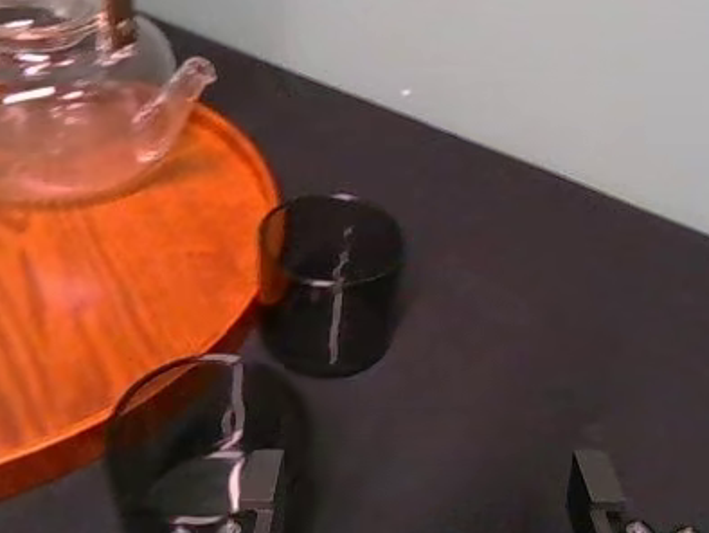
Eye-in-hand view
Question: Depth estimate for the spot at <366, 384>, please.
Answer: 32.5 centimetres

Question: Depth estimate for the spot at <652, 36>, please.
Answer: 41.3 centimetres

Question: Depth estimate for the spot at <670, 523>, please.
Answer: 27.9 centimetres

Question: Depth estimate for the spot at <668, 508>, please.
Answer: 28.4 centimetres

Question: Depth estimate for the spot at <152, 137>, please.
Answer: 38.8 centimetres

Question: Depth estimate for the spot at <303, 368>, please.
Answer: 32.3 centimetres

